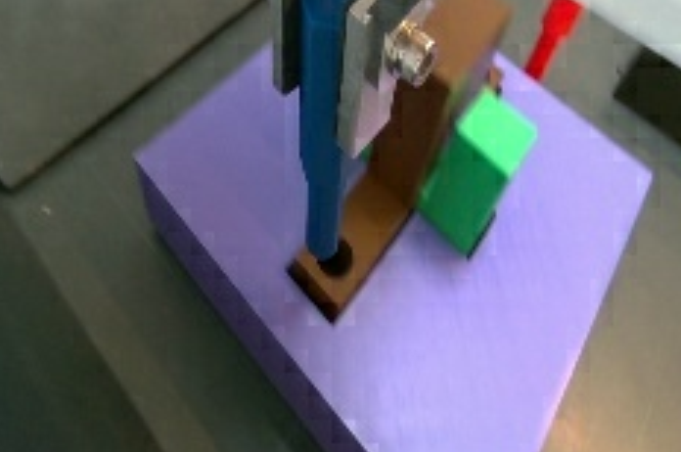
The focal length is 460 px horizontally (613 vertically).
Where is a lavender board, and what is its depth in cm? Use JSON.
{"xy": [438, 391], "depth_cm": 21.7}
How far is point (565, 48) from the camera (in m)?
0.429
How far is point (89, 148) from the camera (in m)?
0.332
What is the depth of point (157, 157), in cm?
26.4
